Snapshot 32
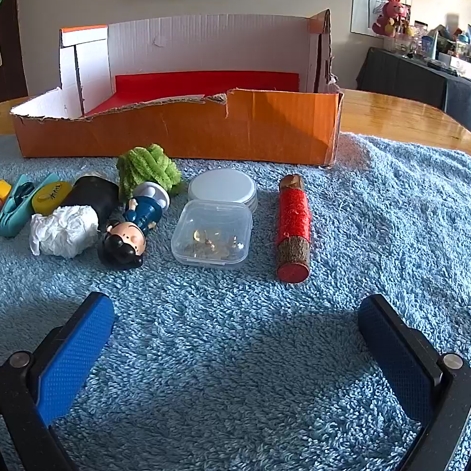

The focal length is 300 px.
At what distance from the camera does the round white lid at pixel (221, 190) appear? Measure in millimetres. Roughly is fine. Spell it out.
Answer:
one hundred sixty millimetres
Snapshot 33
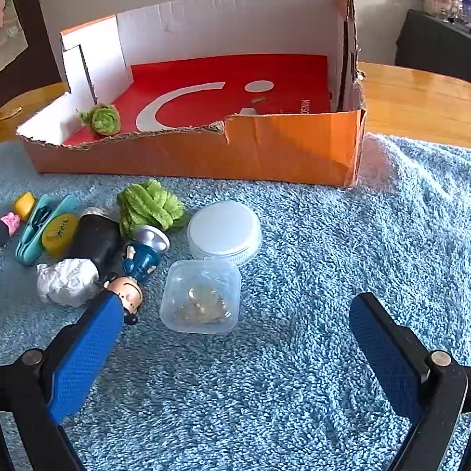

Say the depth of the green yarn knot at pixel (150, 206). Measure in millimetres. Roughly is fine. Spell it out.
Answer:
one hundred fifty-four millimetres
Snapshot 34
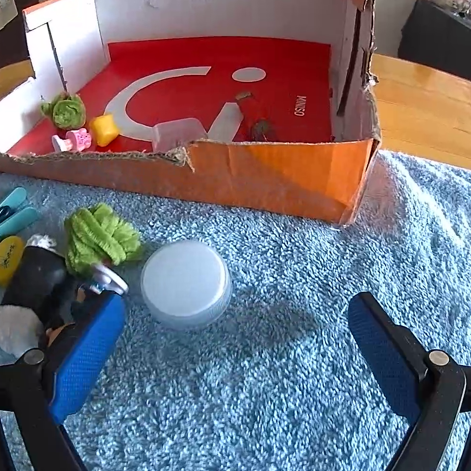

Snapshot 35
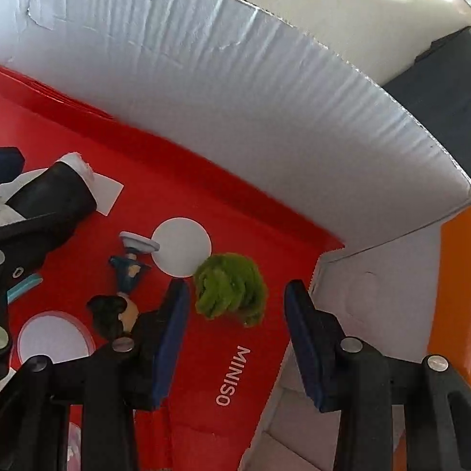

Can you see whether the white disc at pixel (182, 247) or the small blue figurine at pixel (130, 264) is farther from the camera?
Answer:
the white disc
